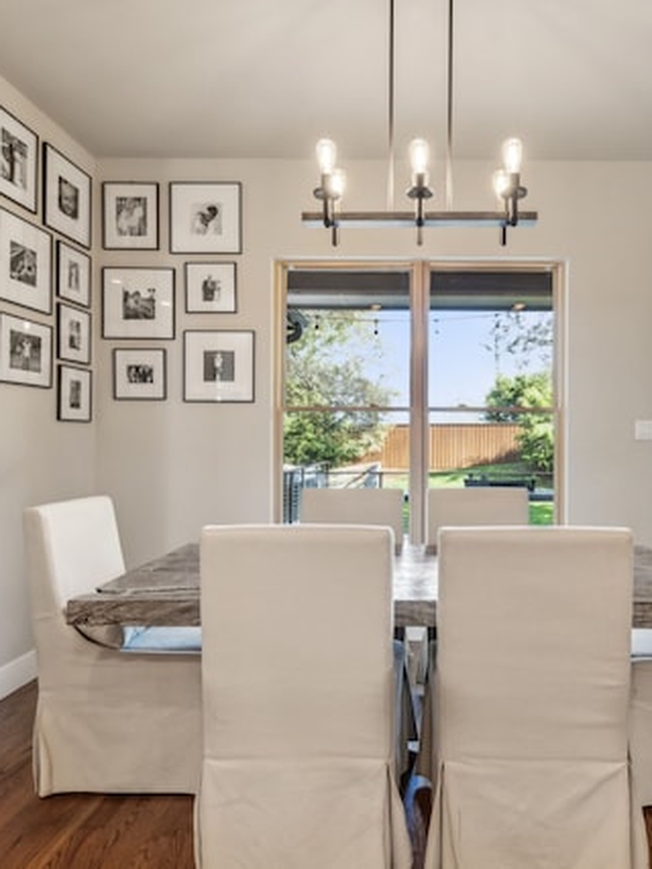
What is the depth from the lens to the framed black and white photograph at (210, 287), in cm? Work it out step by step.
Edge pixels: (185, 287), (236, 287)
Actual size across the view ~ 28.5 cm
Size in the image = 236 - 185 = 51 px
Focal length ~ 670 px
Distance = focal length * actual size / size in the image = 670 * 28.5 / 51 = 374.4 cm
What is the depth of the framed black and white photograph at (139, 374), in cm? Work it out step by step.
Edge pixels: (113, 374), (166, 374)
Actual size across the view ~ 28.9 cm
Size in the image = 166 - 113 = 53 px
Distance = focal length * actual size / size in the image = 670 * 28.9 / 53 = 365.3 cm
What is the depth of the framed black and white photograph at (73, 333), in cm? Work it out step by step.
Edge pixels: (73, 305), (73, 363)
Actual size across the view ~ 29.4 cm
Size in the image = 363 - 305 = 58 px
Distance = focal length * actual size / size in the image = 670 * 29.4 / 58 = 339.6 cm
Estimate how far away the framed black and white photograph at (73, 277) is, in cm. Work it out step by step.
Edge pixels: (73, 245), (73, 303)
Actual size across the view ~ 29.8 cm
Size in the image = 303 - 245 = 58 px
Distance = focal length * actual size / size in the image = 670 * 29.8 / 58 = 344.2 cm
